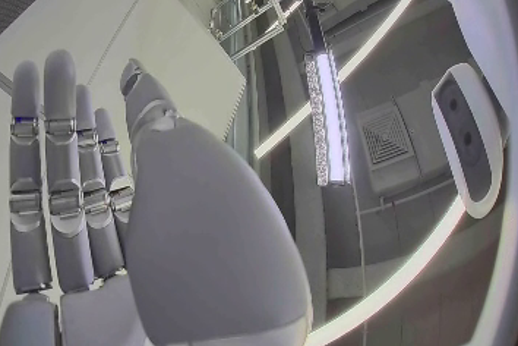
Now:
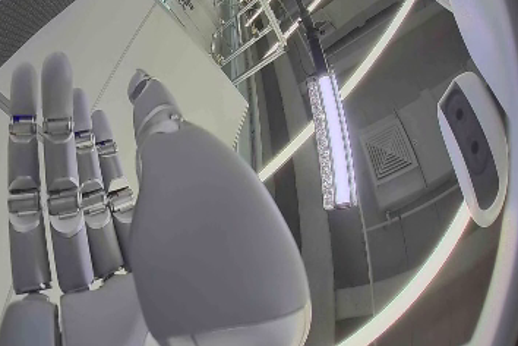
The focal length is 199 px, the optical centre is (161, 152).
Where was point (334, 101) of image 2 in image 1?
[331, 84]
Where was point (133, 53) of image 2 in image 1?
[131, 25]
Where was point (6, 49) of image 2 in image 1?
[2, 19]
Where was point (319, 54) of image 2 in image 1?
[319, 36]
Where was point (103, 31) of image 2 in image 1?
[99, 3]
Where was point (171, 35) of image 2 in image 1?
[169, 8]
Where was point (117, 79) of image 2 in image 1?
[114, 52]
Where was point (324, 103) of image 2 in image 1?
[321, 84]
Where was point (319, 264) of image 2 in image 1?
[312, 243]
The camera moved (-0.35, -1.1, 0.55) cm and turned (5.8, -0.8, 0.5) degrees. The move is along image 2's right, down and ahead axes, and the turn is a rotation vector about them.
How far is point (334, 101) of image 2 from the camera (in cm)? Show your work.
Match in image 1: (331, 84)
Lens distortion: too large to triangulate
Depth ≈ 51.9 cm
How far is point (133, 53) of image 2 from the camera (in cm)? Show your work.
Match in image 1: (131, 25)
Lens distortion: too large to triangulate
Depth ≈ 124.4 cm
